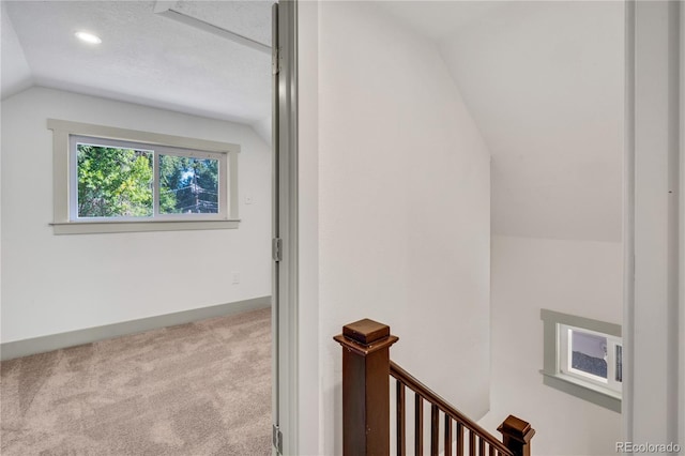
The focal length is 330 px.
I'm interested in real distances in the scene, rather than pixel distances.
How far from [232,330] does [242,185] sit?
1.66 metres

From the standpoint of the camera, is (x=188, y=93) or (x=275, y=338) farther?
(x=188, y=93)

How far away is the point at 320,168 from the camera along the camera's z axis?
1.25 meters

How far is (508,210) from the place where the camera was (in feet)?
8.78

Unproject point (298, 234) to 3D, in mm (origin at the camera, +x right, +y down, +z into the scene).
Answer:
(-156, 25, 1172)

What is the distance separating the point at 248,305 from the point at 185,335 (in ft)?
2.99

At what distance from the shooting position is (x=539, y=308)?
279 centimetres

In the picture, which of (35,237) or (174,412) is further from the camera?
(35,237)

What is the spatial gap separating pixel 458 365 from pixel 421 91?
1.60 meters

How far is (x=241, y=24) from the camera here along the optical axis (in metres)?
1.86

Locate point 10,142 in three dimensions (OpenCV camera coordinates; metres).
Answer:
(-2.69, -0.69, 2.70)

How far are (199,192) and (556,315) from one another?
146 inches

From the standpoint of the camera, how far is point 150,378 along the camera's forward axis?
2.49 metres

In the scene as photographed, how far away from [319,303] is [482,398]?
65.2 inches

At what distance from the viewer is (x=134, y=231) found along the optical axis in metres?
3.29

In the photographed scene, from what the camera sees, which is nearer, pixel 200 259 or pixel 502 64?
pixel 502 64

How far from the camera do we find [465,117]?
2.05m

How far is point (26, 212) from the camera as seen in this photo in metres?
2.78

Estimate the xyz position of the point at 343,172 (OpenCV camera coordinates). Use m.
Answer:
(0.00, -0.22, 1.33)

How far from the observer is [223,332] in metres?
3.37

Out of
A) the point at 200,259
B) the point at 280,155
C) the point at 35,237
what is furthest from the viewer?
the point at 200,259

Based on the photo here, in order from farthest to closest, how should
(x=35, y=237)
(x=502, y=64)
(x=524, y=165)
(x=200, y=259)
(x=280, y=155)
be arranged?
1. (x=200, y=259)
2. (x=35, y=237)
3. (x=524, y=165)
4. (x=502, y=64)
5. (x=280, y=155)

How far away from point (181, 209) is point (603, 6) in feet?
12.3
